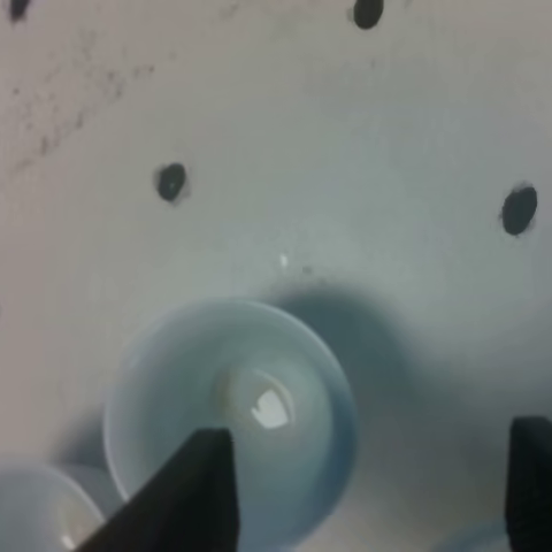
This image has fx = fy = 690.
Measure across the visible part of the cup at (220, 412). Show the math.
True span ≈ 5.6 cm
Edges: (121, 368), (350, 470)
Span in the image = sqrt((350 - 121)^2 + (470 - 368)^2) = 251 px
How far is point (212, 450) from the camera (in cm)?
10.5
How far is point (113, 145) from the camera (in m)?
0.200
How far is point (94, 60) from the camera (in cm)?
20.2
